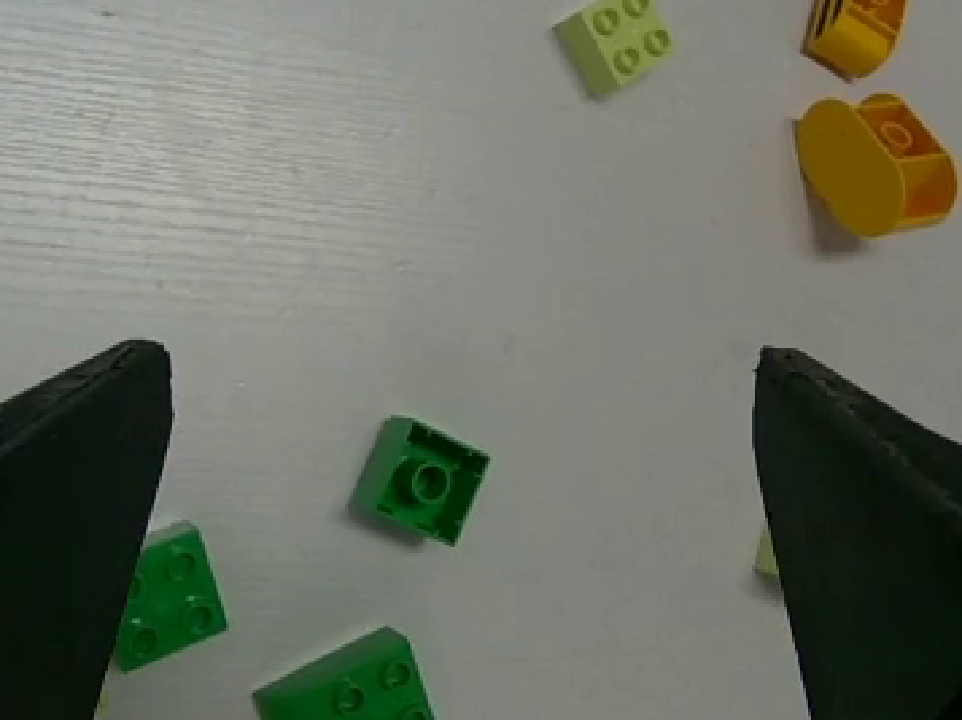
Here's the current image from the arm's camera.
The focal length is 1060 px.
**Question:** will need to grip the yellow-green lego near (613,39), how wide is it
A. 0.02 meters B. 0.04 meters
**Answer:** B.

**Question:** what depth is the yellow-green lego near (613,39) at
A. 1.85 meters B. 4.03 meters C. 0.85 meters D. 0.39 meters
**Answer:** D.

